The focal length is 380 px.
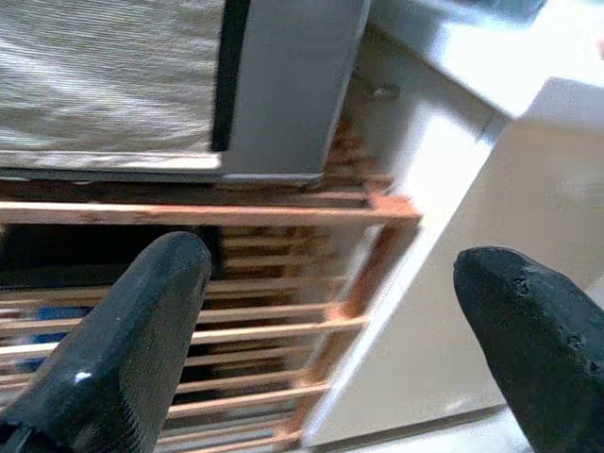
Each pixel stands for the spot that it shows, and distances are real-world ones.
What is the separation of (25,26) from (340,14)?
0.18 meters

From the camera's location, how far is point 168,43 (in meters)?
0.24

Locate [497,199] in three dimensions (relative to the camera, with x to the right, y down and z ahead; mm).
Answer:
(173, -20, 338)

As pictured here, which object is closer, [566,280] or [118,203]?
[566,280]

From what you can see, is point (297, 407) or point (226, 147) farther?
point (297, 407)

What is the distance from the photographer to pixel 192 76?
0.826 ft

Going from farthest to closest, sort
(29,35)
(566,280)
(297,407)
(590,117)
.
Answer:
1. (297,407)
2. (590,117)
3. (29,35)
4. (566,280)

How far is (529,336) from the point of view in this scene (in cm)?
7.1

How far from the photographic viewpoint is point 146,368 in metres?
0.06

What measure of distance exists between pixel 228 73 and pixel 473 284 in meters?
0.22

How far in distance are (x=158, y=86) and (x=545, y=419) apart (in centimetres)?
26.1

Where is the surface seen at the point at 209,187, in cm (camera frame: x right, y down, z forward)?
(-7.8, -2.9, 32.1)

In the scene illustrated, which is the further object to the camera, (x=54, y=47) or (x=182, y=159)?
(x=182, y=159)

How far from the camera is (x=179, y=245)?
87 mm

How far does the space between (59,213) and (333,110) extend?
0.22 m

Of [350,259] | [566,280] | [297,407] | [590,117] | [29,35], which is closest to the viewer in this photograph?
[566,280]

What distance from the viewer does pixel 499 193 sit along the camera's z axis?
33.3cm

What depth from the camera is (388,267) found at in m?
0.43

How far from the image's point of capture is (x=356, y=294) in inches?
19.14

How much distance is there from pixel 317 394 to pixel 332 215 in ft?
1.31

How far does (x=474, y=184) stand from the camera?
322 mm

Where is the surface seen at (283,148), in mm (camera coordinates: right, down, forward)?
(-15, -58, 305)
